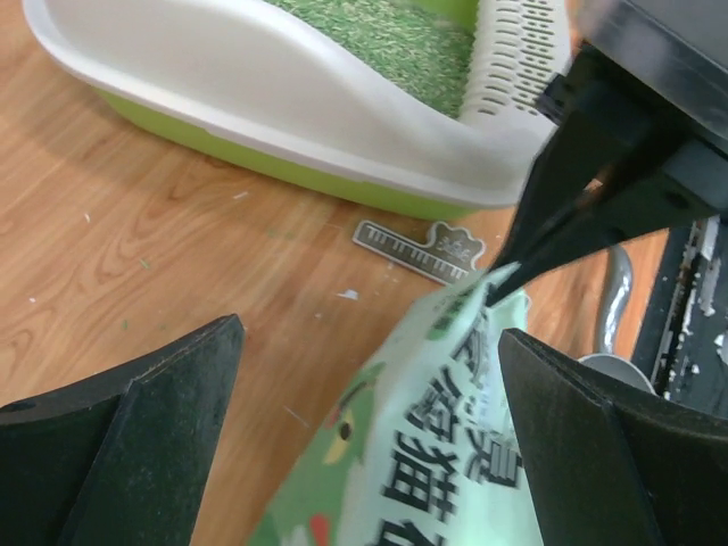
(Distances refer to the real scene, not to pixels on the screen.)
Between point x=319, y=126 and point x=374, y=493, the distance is one hundred ninety-eight millimetres.
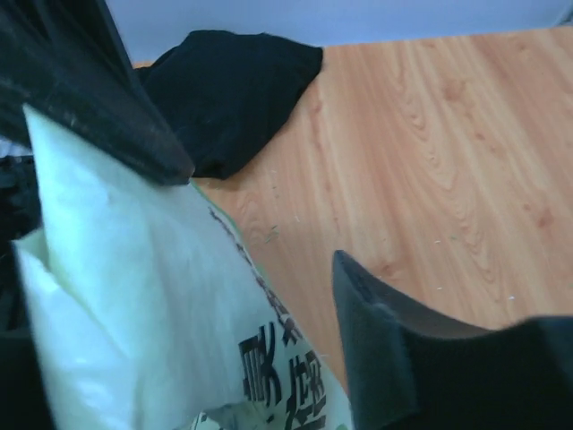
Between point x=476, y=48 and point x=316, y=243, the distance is three hundred sixty-nine millimetres.
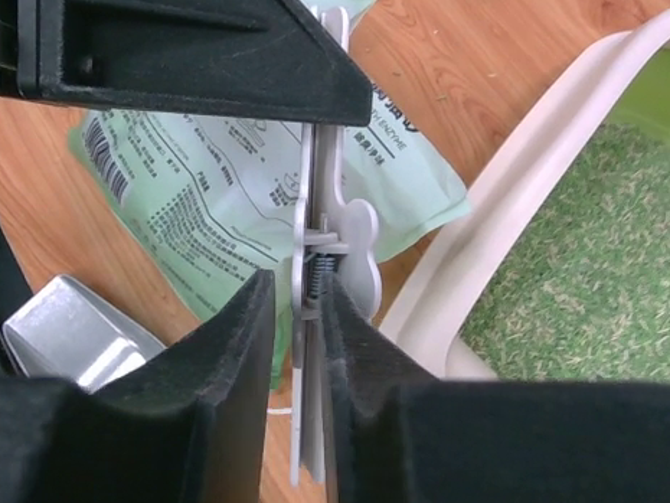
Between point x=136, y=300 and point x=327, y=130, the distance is two hundred ninety-seven millimetres.
